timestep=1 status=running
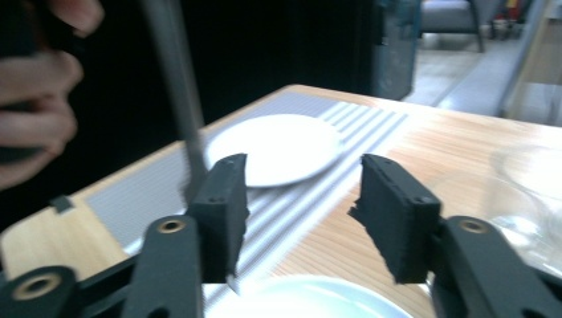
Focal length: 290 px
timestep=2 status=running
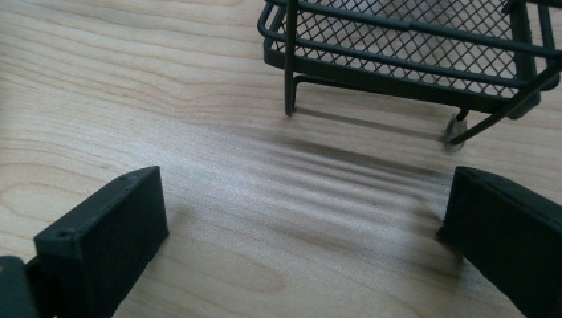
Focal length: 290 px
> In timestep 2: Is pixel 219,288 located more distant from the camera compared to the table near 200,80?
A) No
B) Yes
A
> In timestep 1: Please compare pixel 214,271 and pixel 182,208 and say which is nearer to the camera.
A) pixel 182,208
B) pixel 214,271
B
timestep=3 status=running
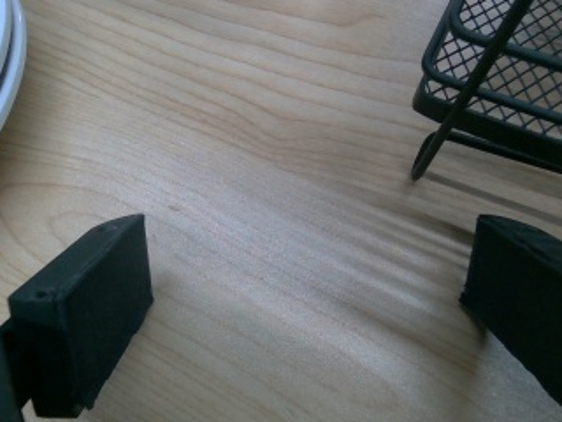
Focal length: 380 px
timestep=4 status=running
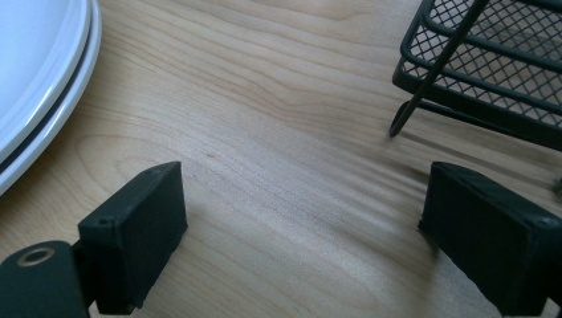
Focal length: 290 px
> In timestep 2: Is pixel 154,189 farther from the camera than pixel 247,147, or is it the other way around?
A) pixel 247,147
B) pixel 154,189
A
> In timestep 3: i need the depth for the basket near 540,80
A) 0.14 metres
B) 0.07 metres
A
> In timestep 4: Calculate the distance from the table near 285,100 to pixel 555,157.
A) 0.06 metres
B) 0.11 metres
B
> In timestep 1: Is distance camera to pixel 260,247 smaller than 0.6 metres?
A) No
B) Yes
B
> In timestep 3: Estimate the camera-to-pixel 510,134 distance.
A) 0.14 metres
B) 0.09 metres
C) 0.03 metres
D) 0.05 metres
B
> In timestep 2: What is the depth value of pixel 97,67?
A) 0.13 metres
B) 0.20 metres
A
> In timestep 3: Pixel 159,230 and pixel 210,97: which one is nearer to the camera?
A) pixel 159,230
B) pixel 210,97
A
